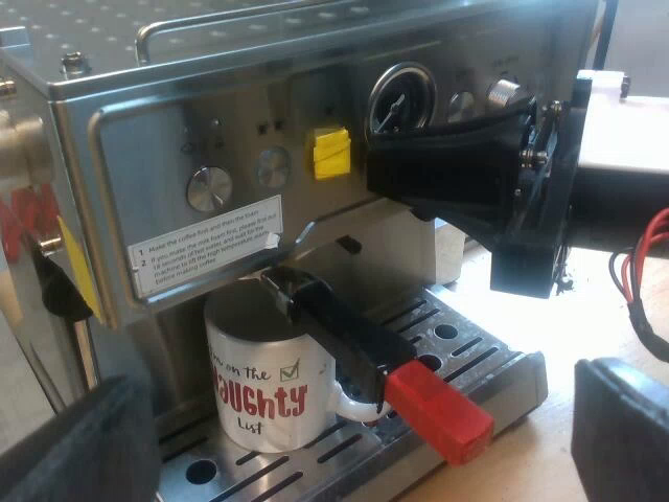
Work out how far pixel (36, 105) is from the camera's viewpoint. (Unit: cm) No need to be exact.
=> 22 cm
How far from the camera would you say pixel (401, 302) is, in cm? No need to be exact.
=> 54 cm
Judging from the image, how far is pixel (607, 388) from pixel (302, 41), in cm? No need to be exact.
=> 20 cm
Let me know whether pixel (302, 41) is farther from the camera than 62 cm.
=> No
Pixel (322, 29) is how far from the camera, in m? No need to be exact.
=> 0.27 m
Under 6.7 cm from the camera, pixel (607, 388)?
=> No
